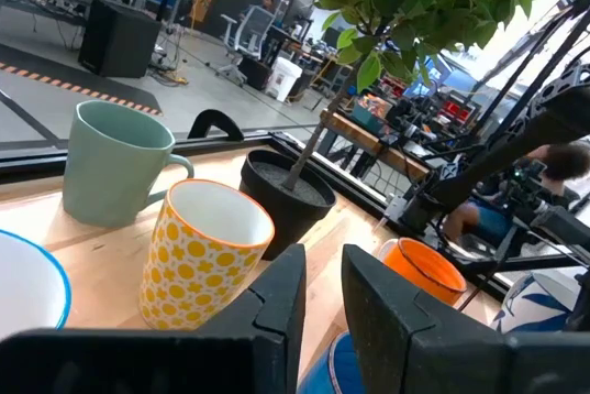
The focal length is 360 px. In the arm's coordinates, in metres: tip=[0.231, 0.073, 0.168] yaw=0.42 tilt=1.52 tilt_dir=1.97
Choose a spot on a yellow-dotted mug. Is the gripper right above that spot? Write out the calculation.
Yellow-dotted mug: at (178, 291)
Spot straight below the gripper: below the image
Error right in the image ≈ -0.039 m
Error up in the image ≈ 0.114 m
Image right, in the arm's axes = (cos(yaw), sin(yaw)) = (cos(0.42), sin(0.42)) = (0.913, 0.408)
Image up, in the arm's axes = (-sin(yaw), cos(yaw)) = (-0.408, 0.913)
Move = error right × image right + error up × image up = -0.039 × (0.913, 0.408) + 0.114 × (-0.408, 0.913) = (-0.082, 0.088) m
Target = tip + move = (0.231, 0.073) + (-0.082, 0.088) = (0.149, 0.161) m
Length of the move = √((-0.082)² + 0.088²) = 0.120 m
Lined up (within 0.02 m)? 0.120 ≥ 0.02, so no
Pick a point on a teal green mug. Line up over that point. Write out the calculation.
Teal green mug: at (120, 144)
Spot straight below the gripper: below the image
Error right in the image ≈ -0.135 m
Error up in the image ≈ 0.200 m
Image right, in the arm's axes = (cos(yaw), sin(yaw)) = (cos(0.42), sin(0.42)) = (0.913, 0.408)
Image up, in the arm's axes = (-sin(yaw), cos(yaw)) = (-0.408, 0.913)
Move = error right × image right + error up × image up = -0.135 × (0.913, 0.408) + 0.200 × (-0.408, 0.913) = (-0.205, 0.128) m
Target = tip + move = (0.231, 0.073) + (-0.205, 0.128) = (0.026, 0.201) m
Length of the move = √((-0.205)² + 0.128²) = 0.242 m
Lined up before moving (within 0.02 m)? 0.242 ≥ 0.02, so no
